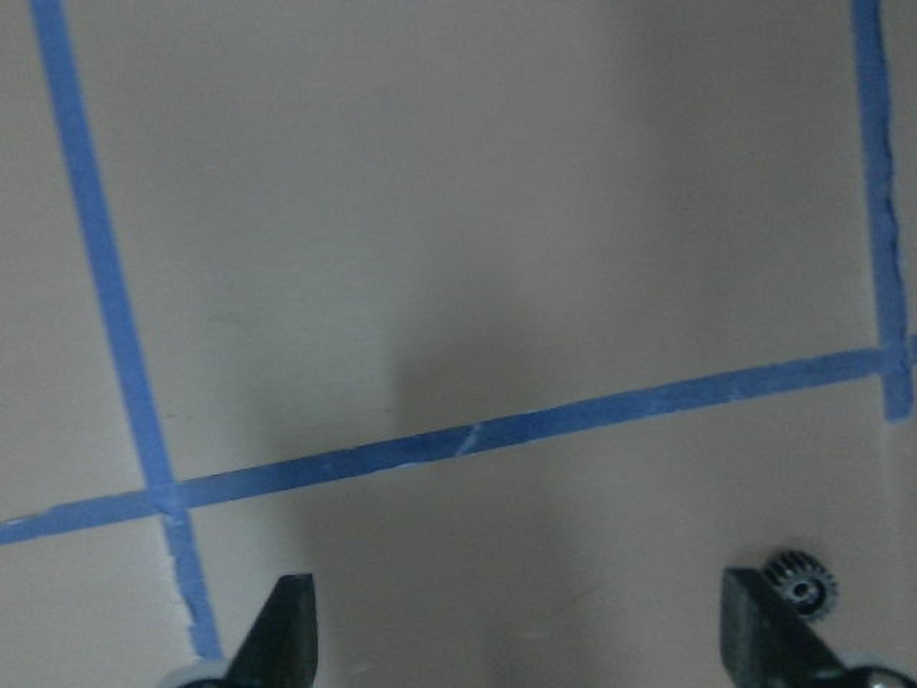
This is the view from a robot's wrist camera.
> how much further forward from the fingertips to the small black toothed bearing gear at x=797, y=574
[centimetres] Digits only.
6.1
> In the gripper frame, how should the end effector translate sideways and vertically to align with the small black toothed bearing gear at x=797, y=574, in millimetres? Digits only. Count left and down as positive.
-100, 26
